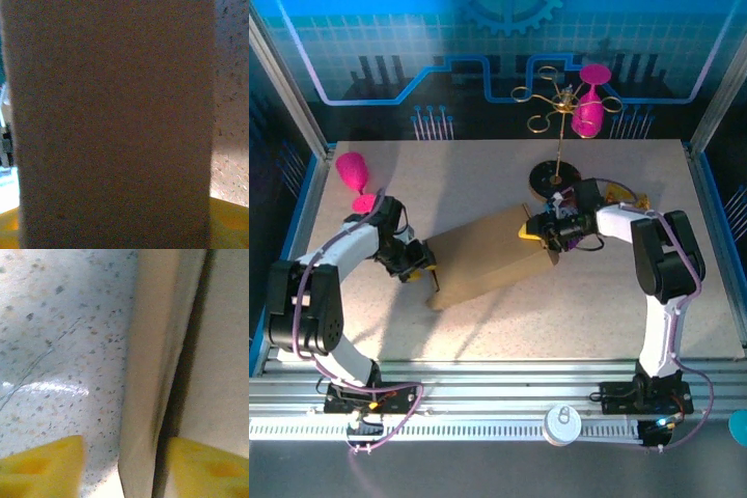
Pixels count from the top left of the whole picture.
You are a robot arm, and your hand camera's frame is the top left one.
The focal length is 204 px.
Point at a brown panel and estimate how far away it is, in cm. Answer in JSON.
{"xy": [111, 119], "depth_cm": 5.2}
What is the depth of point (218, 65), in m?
0.108
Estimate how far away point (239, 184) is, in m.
0.114
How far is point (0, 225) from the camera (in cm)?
6.3
